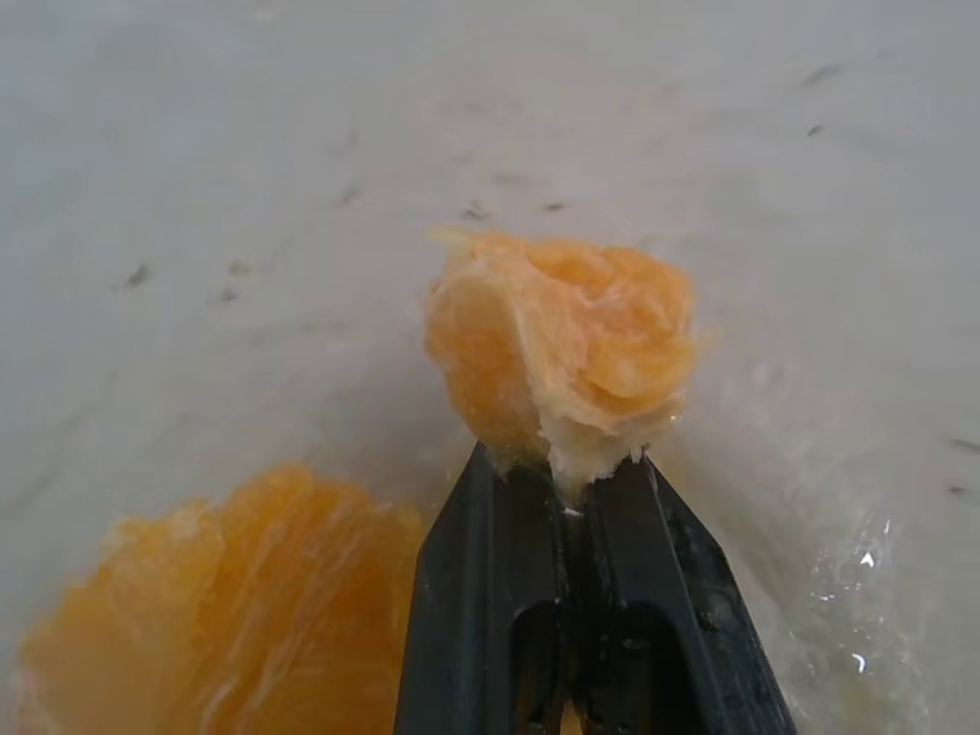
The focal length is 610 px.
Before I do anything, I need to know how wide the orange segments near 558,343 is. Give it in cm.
~3.4 cm.

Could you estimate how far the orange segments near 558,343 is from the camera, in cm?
~7.4 cm.

